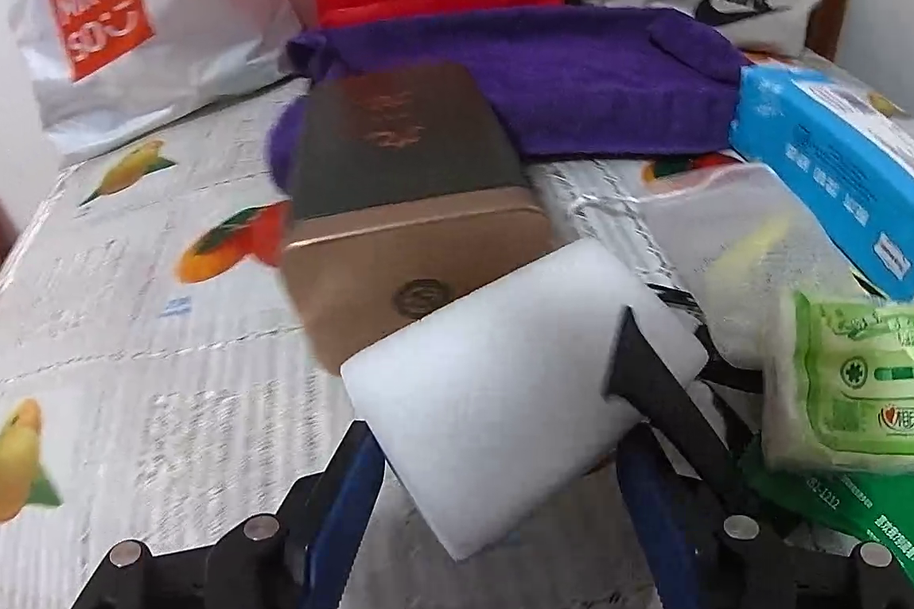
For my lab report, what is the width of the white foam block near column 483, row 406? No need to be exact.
~2 inches
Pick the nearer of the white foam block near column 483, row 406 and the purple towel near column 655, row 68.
the white foam block
